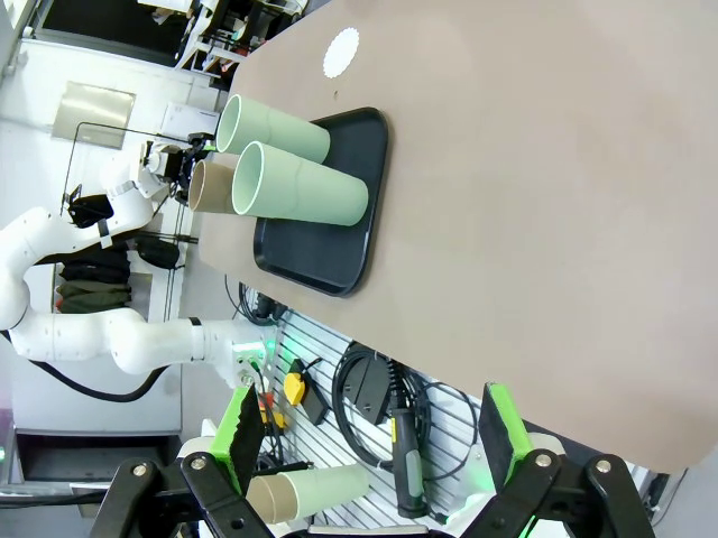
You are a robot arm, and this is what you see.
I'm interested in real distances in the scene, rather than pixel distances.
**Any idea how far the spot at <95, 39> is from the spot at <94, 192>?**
1.7 meters

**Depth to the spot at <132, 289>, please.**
3.9 meters

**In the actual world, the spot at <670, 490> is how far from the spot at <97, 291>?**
4.3 meters

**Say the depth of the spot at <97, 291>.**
3.5 meters

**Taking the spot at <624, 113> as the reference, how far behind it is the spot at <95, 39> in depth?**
2.8 meters

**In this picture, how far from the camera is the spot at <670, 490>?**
0.3 meters

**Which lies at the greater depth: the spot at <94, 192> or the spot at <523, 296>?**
the spot at <94, 192>

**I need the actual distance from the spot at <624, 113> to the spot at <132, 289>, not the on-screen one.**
4.5 meters

